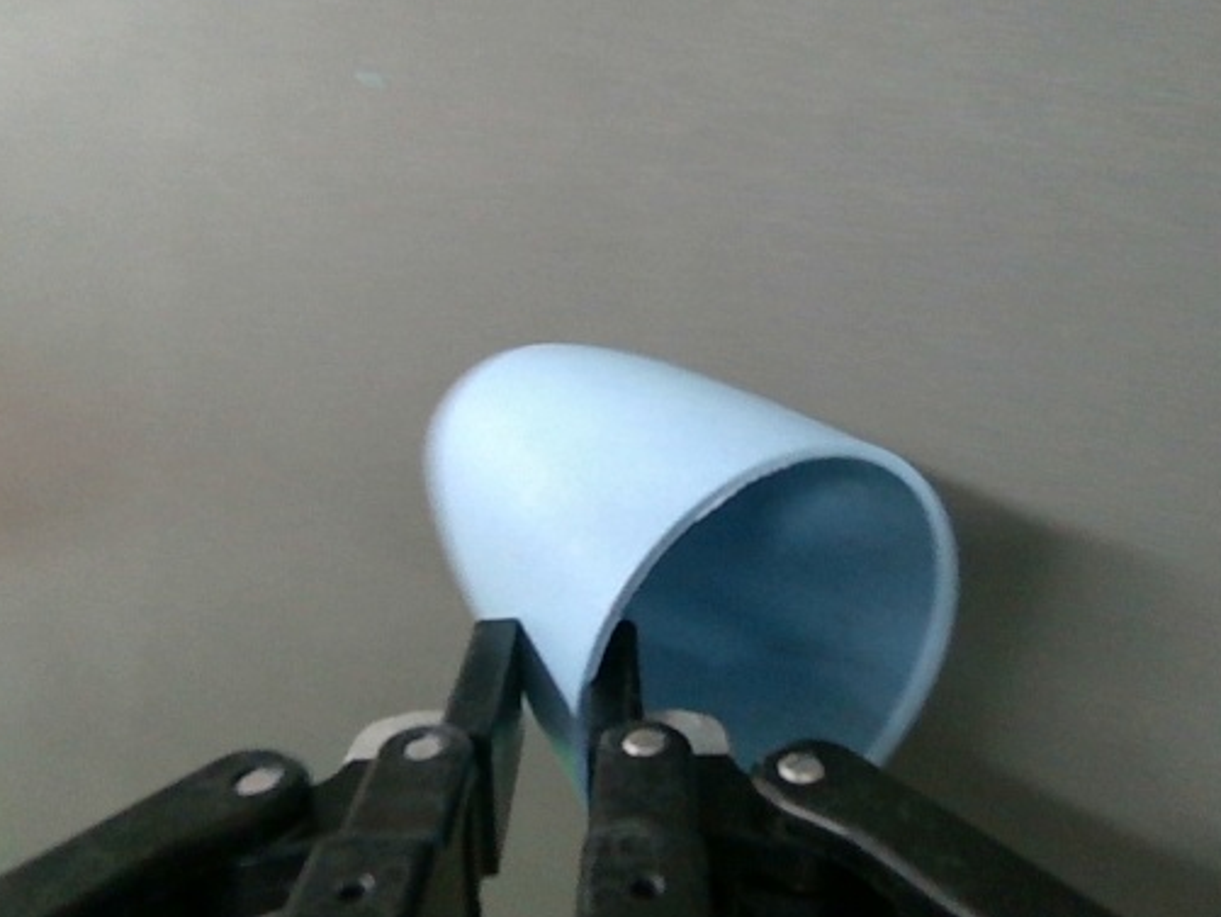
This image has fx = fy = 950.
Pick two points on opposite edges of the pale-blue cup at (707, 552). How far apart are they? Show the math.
Physical span: about 9.2 cm
Endpoints: (456, 573), (948, 533)
Apparent span = sqrt((948 - 456)^2 + (573 - 533)^2) = 494 px
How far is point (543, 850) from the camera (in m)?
0.27
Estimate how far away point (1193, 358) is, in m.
0.17
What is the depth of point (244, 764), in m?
0.11
